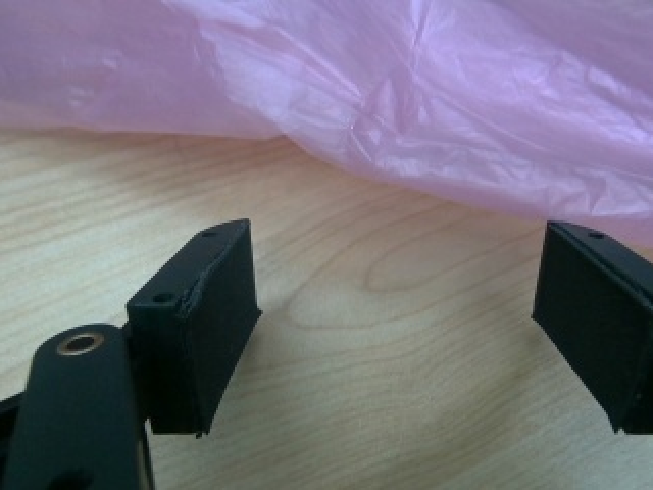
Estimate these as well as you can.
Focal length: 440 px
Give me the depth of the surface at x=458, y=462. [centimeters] The depth is 9.2 cm.
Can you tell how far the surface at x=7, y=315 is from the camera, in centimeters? Close to 11.4 cm.
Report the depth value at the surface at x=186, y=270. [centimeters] It's 7.6 cm away.
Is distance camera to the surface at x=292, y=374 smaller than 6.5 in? yes
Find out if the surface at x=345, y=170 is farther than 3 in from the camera yes
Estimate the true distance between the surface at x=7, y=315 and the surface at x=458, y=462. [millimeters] That's roughly 112 mm.
